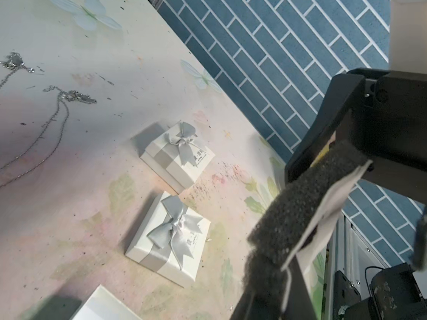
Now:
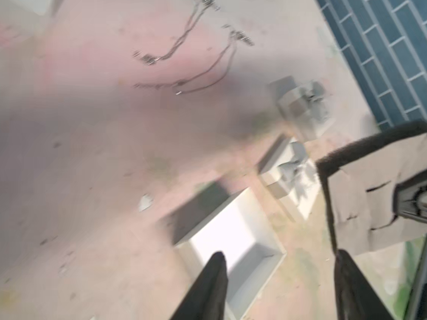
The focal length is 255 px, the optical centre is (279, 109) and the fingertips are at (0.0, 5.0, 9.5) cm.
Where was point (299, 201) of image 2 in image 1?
[182, 262]
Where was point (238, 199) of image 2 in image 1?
[88, 305]
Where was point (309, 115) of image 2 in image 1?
[179, 162]
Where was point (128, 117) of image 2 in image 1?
out of view
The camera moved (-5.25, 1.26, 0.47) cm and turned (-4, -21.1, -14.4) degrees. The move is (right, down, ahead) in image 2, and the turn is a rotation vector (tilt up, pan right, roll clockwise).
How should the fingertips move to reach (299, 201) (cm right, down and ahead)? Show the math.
Same point in image 1: (182, 262)
Lens distortion: small
With the camera's turn undone = (182, 262) rotated by (4, 21.1, 14.4) degrees = (253, 213)
Parallax in x = 253 - 299 = -46 px
Pixels from centre = 253 - 279 = -26 px
Depth = (focal length * move right - pixels from centre * move ahead) / parallax = (255 * (-5.25) - (-26) * 0.47) / (-46) = (-1338.75 - (-12.22)) / (-46) = -1326.53 / (-46) = 28.8 cm
Right of the camera ~ 2.2 cm
Down from the camera ~ 9.7 cm
From the fingertips = (right, down, depth) - fingertips = (2.2, 9.7, 28.8) - (0.0, 5.0, 9.5) = (2.2, 4.7, 19.3) cm
Would closing now pinch that exact spot? no
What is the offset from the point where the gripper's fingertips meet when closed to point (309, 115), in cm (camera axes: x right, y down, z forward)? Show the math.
Same point in image 1: (179, 162)
Lens distortion: small
With the camera's turn undone = (179, 162) rotated by (4, 21.1, 14.4) degrees = (270, 127)
Parallax in x = 270 - 309 = -39 px
Pixels from centre = 270 - 279 = -9 px
Depth = (focal length * move right - pixels from centre * move ahead) / parallax = (255 * (-5.25) - (-9) * 0.47) / (-39) = (-1338.75 - (-4.23)) / (-39) = -1334.52 / (-39) = 34.2 cm
Right of the camera = (x - centre x) * depth / focal length = (309 - 279) * 34.2 / 255 = 4.0 cm
Down from the camera = (y - centre y) * depth / focal length = (115 - 109) * 34.2 / 255 = 0.8 cm
From the fingertips = (right, down, depth) - fingertips = (4.0, 0.8, 34.2) - (0.0, 5.0, 9.5) = (4.0, -4.2, 24.7) cm
Would closing now pinch that exact spot? no
